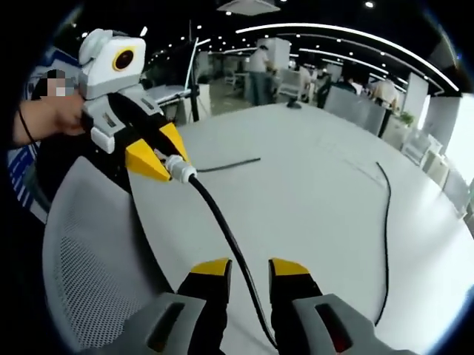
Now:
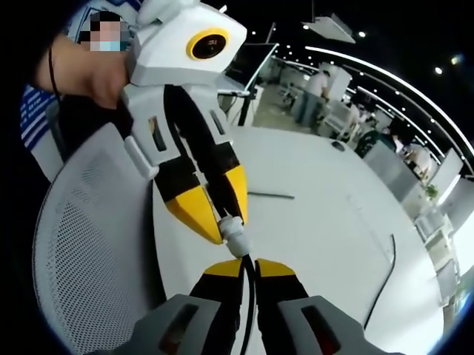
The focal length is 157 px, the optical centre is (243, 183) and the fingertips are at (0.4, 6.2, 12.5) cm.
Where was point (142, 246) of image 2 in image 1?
[137, 246]
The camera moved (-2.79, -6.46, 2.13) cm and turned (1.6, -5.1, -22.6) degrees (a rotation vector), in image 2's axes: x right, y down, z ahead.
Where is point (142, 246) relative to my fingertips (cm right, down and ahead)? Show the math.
In image 1: (137, 246)
Lens distortion: too large to triangulate
Estimated depth ≈ 22.0 cm
Right of the camera ≈ -18.0 cm
Down from the camera ≈ 11.1 cm
From the fingertips = (right, down, depth) - fingertips = (-18.0, 11.1, 22.0) - (0.4, 6.2, 12.5) = (-18.4, 4.9, 9.5) cm
Would the fingertips close on that exact spot? no
